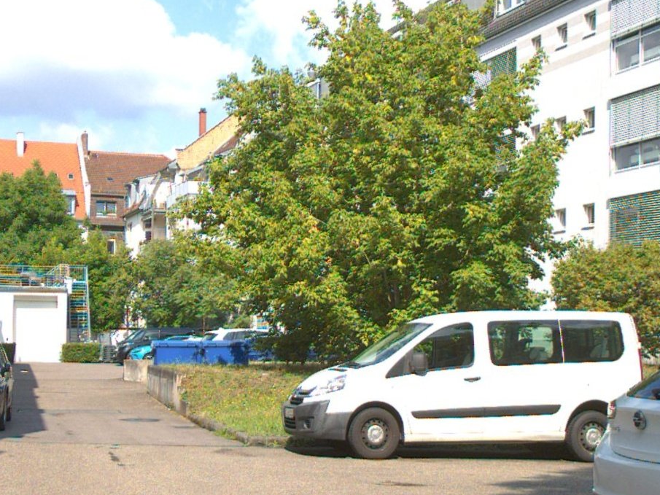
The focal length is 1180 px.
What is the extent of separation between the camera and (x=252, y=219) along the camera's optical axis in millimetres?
25592

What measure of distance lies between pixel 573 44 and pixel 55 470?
1277 inches

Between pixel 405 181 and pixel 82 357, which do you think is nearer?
pixel 405 181

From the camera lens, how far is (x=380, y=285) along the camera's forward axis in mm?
25382

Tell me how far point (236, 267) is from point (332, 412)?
1110 centimetres

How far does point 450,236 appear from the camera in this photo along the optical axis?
23786 mm

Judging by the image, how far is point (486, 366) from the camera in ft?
53.1

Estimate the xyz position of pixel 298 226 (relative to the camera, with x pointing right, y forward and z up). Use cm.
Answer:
(-65, 2417, 41)

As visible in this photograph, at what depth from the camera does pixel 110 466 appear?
13.2 meters

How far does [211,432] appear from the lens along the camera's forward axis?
1909 centimetres

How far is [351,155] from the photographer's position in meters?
24.3

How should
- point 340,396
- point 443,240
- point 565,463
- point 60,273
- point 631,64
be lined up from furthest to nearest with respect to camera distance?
point 60,273 > point 631,64 > point 443,240 > point 340,396 > point 565,463

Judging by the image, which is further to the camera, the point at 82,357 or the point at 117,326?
the point at 117,326

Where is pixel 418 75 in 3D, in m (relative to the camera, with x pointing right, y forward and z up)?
(1.81, 24.83, 3.39)

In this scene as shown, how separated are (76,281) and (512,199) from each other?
56.4 m

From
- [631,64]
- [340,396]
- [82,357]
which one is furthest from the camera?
[82,357]

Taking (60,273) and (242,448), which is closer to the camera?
(242,448)

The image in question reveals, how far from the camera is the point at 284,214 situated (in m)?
23.6

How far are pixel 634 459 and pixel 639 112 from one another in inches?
1224

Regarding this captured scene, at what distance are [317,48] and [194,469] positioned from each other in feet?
48.5

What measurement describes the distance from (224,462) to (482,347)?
4.21 m

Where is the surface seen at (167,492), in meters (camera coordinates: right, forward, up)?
(-1.51, 10.82, -2.17)

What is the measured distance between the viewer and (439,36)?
83.7 ft
